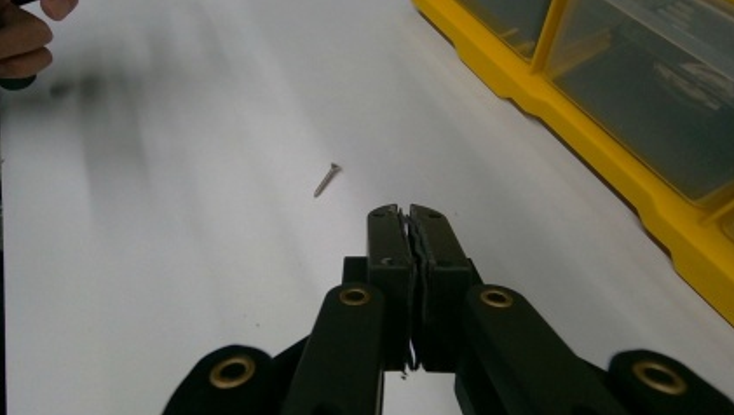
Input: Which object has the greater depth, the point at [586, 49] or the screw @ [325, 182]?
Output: screw @ [325, 182]
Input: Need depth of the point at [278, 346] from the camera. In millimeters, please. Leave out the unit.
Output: 198
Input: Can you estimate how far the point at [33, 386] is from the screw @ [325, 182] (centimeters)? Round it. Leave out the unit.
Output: 19
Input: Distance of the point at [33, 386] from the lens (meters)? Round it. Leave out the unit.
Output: 0.20
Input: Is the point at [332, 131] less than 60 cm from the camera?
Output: yes
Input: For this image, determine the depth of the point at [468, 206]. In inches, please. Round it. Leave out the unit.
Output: 9
